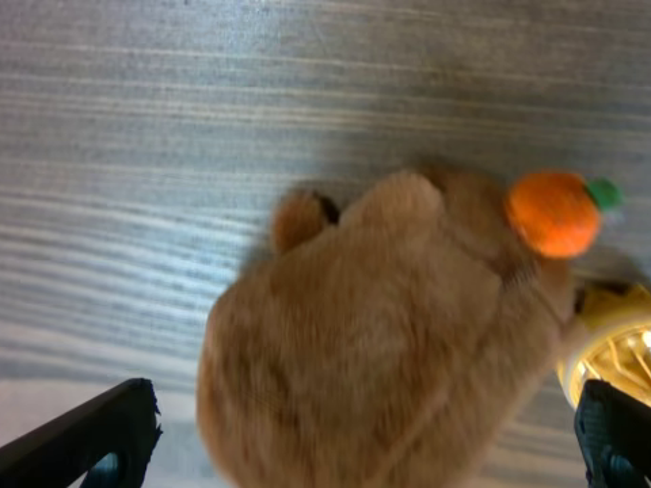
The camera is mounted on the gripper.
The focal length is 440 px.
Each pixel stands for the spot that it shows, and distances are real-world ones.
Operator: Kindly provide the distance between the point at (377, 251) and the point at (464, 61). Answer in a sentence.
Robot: It's about 7.0 centimeters.
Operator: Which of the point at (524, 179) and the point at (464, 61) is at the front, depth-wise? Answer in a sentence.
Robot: That's the point at (524, 179).
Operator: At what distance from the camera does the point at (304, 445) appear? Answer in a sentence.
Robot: I'd estimate 9.6 centimeters.
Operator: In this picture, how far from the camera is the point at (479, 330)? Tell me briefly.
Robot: 9.6 centimeters.
